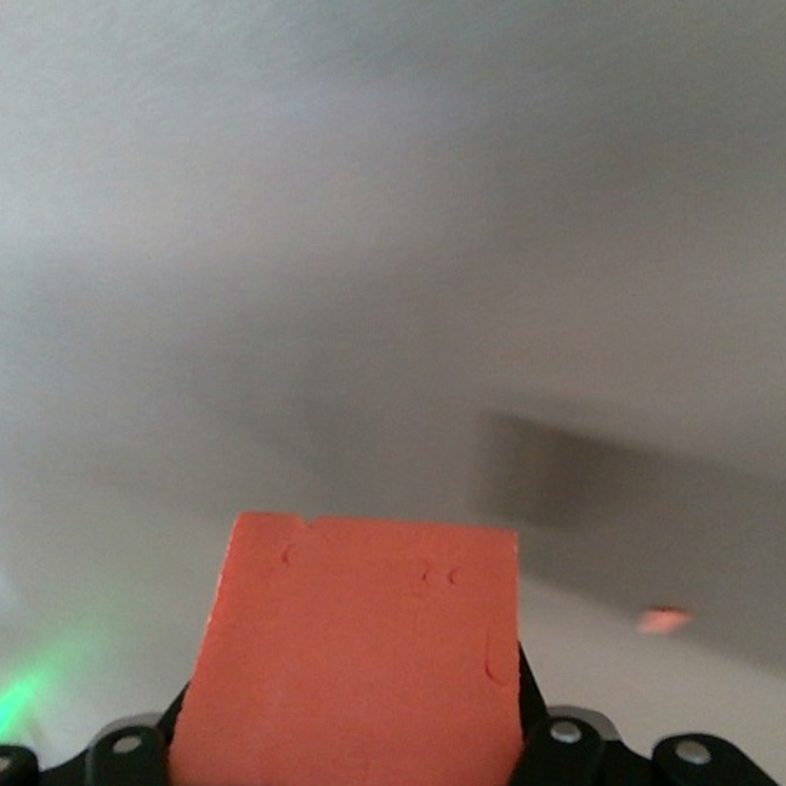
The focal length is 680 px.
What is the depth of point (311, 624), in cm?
12.7
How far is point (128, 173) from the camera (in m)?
0.20
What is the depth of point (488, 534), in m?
0.14
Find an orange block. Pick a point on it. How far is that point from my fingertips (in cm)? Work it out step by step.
Where the fingertips would meet: pixel (367, 666), depth ≈ 16.4 cm
Orange block: pixel (356, 678), depth ≈ 11.8 cm
Ahead = object depth − fingertip depth = 11.8 − 16.4 = -4.6 cm
Right of the fingertips ≈ 0.1 cm
Down from the fingertips ≈ -1.4 cm
Straight-line distance = √(ahead² + right² + down²) = √((-4.6)² + 0.1² + (-1.4)²) = 4.8 cm
